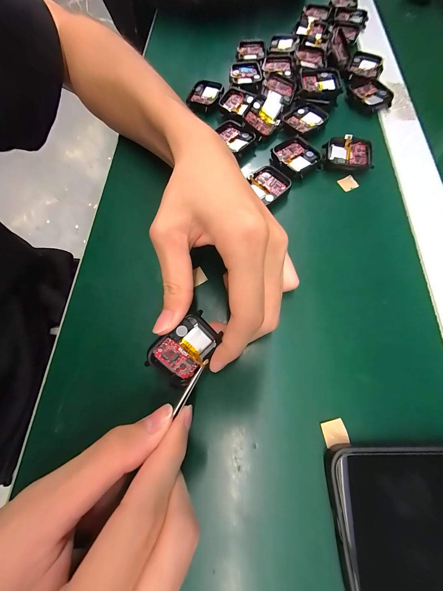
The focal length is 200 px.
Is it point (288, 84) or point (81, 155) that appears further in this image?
point (81, 155)

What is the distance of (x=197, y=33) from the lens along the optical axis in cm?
32.3

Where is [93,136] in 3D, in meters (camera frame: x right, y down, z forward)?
(-0.858, -1.068, 1.370)

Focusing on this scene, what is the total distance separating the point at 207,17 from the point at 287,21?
119 mm

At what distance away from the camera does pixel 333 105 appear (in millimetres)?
226

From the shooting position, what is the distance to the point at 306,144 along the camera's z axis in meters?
0.207

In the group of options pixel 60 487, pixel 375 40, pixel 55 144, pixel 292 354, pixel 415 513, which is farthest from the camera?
pixel 55 144

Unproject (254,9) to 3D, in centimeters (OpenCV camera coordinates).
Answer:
(4.7, -40.6, 29.0)

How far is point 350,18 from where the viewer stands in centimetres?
27.8

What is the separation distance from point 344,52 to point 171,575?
474mm

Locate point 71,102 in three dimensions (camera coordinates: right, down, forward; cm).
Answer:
(-90.6, -116.8, 123.4)

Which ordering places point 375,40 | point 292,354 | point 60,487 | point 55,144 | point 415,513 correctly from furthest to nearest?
point 55,144
point 375,40
point 292,354
point 415,513
point 60,487

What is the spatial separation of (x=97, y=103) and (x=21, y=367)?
353mm

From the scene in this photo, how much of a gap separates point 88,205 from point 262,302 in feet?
4.545

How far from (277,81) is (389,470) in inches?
14.66

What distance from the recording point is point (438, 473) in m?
0.116

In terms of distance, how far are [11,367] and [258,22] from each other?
61.7cm

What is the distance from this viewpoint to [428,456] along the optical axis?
0.120 meters

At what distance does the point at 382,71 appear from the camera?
0.240 meters

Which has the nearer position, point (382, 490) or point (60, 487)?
point (60, 487)

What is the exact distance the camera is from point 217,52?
330mm

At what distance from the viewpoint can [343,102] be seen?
0.231 m

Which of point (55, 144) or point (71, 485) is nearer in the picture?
point (71, 485)
